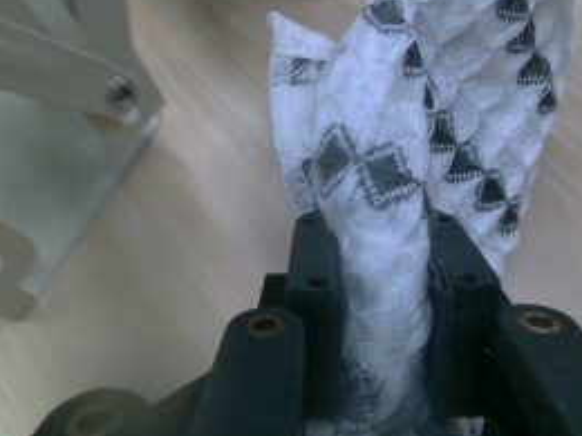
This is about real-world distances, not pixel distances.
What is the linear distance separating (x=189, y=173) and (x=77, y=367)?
0.229 feet

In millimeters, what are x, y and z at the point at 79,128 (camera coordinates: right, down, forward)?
(-78, -33, 186)

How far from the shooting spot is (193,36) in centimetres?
19.7

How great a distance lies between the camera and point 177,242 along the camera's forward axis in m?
0.161

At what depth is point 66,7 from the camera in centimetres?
12.9

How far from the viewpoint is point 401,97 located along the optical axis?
0.276ft

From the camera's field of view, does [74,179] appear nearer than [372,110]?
No

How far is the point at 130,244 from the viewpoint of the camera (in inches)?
6.42

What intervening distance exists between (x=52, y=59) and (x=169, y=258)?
6.8cm

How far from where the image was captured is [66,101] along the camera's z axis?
123 millimetres

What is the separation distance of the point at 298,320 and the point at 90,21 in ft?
0.349

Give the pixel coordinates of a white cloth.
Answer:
(415, 119)

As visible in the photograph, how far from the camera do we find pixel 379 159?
81 millimetres

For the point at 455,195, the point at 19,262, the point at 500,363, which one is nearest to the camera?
the point at 500,363

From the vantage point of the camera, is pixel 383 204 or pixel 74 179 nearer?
pixel 383 204

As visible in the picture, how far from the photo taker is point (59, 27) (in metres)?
0.131

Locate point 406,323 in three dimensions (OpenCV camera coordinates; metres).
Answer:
(0.019, 0.017, 0.076)

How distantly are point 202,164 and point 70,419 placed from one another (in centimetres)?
12.1
